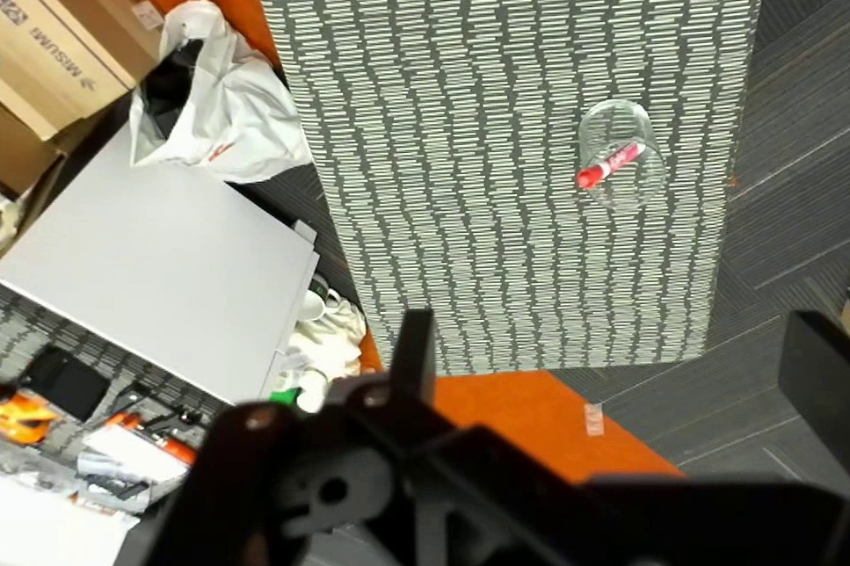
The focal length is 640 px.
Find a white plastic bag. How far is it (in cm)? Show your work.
Position in the image: (236, 135)
Endpoints: (214, 174), (237, 33)
Size in the image = sqrt((237 - 214)^2 + (174 - 33)^2) = 143 px
Actual size ≈ 26.4 cm
Depth = focal length * actual size / size in the image = 640 * 26.4 / 143 = 118.2 cm
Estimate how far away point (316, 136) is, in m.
0.71
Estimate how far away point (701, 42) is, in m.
0.62
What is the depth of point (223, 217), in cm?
128.8
